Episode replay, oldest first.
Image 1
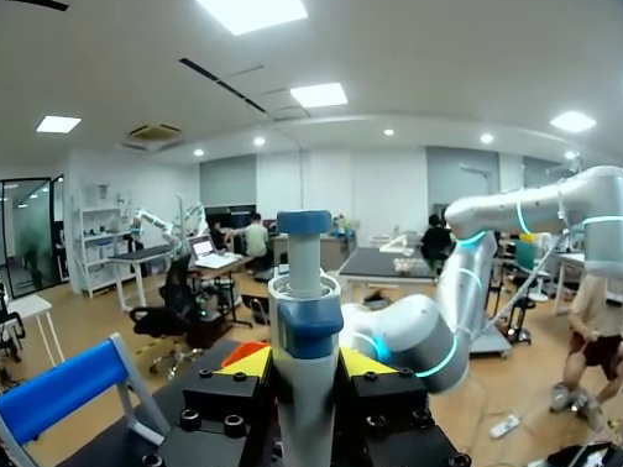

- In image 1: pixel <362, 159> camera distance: 5.1 m
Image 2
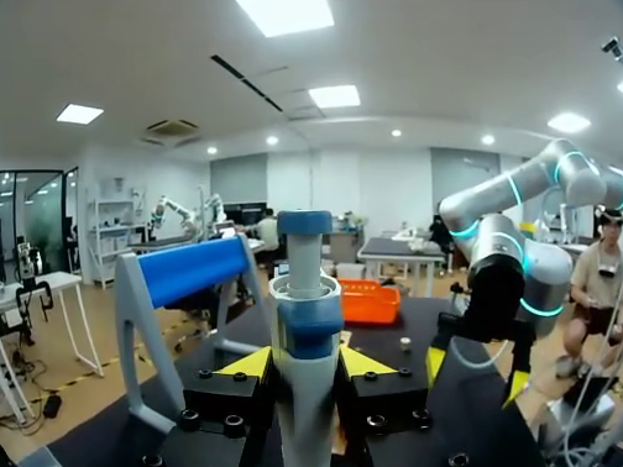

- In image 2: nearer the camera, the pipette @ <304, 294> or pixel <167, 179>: The pipette @ <304, 294>
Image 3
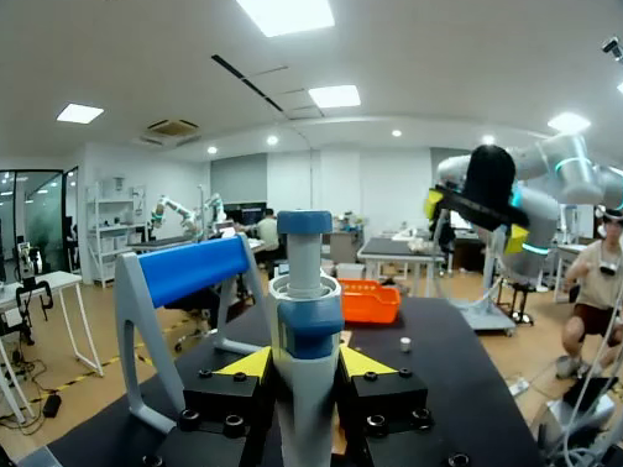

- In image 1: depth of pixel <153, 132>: 3.4 m
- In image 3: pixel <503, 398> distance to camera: 0.3 m
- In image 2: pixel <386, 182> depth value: 5.3 m
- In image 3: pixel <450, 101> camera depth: 2.9 m
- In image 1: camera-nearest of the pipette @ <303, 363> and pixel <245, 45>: The pipette @ <303, 363>
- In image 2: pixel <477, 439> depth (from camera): 0.2 m
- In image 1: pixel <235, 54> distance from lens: 1.9 m
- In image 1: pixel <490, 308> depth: 2.8 m
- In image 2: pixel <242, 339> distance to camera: 0.6 m
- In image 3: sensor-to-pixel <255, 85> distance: 2.7 m
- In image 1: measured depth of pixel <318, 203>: 5.3 m
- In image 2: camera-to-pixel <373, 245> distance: 2.5 m
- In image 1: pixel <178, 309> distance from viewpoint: 1.6 m
